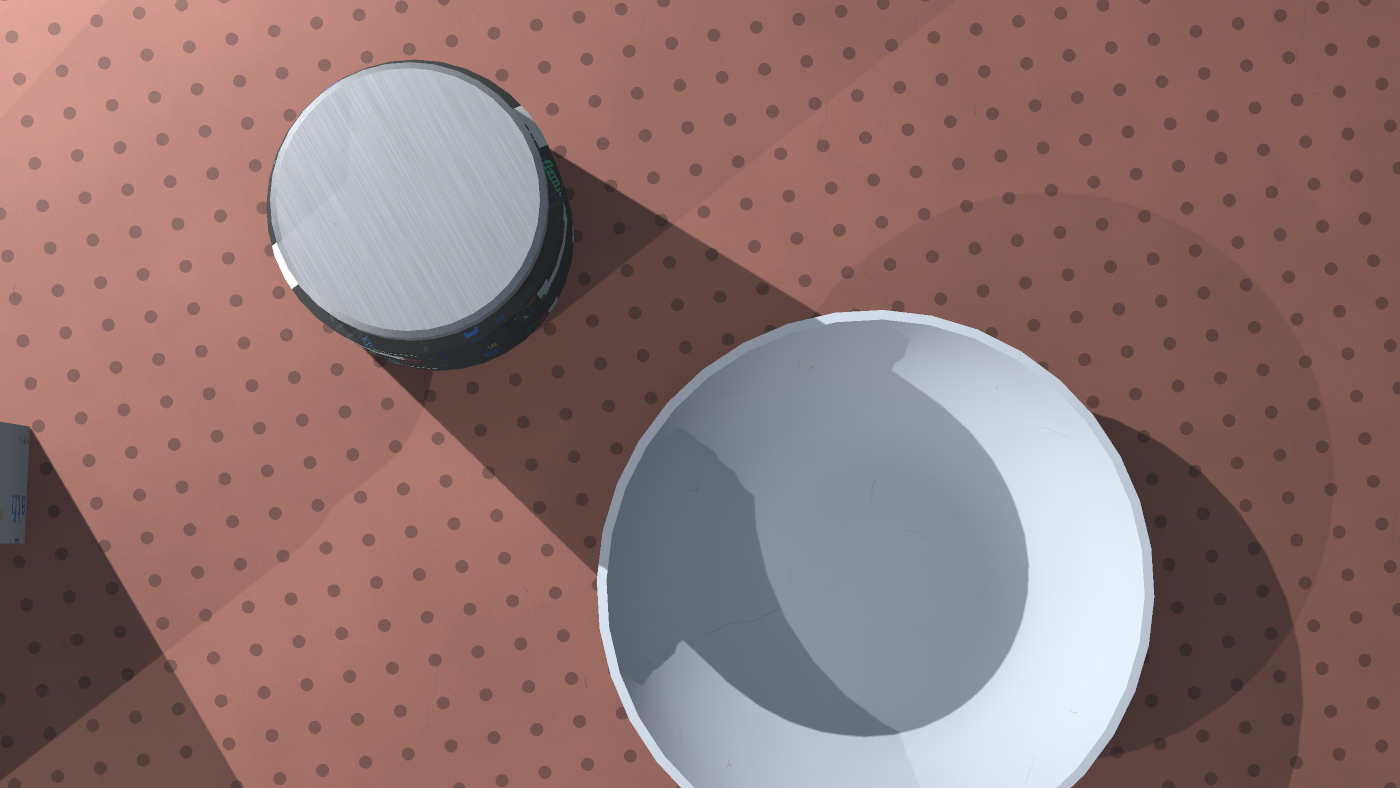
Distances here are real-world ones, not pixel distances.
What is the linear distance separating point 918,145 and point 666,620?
174 mm

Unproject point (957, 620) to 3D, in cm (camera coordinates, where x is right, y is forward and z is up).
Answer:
(8.3, 103.9, -7.3)

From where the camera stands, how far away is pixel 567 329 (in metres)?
1.047

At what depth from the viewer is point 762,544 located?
3.410ft

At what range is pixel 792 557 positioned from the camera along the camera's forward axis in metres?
1.039

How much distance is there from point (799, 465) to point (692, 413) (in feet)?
0.145

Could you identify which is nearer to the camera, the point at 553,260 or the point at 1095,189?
the point at 553,260

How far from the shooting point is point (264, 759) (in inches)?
40.96

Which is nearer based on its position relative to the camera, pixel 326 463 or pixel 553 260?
pixel 553 260

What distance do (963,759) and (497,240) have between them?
9.33 inches

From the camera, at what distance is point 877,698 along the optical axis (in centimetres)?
103.7

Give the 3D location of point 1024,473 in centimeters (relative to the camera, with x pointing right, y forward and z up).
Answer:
(10.4, 103.4, -2.5)

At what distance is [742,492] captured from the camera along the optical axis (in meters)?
1.038

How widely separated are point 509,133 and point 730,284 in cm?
14.1

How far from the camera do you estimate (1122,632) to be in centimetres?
101.5

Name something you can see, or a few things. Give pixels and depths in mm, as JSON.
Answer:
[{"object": "jar", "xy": [421, 215], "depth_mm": 927}]

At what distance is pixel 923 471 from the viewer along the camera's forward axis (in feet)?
3.414
